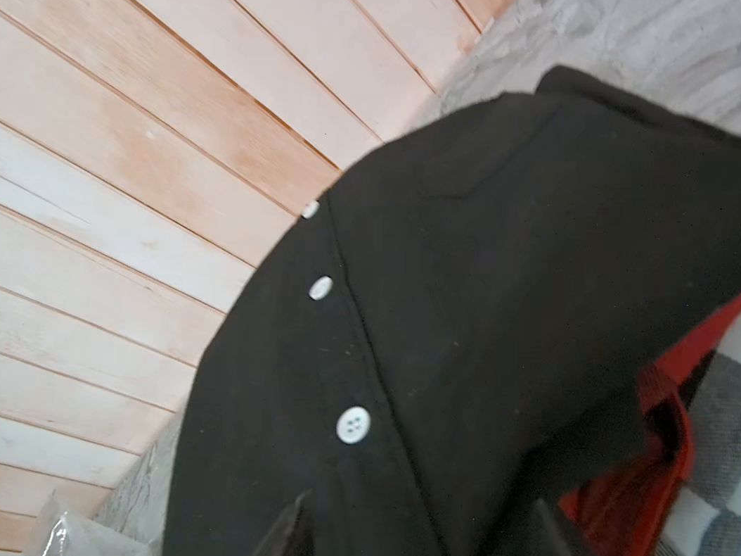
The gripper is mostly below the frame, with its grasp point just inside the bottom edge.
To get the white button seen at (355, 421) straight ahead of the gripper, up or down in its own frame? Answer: Down
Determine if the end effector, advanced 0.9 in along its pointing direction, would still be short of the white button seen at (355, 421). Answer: Yes
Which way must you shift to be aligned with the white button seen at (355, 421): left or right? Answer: left
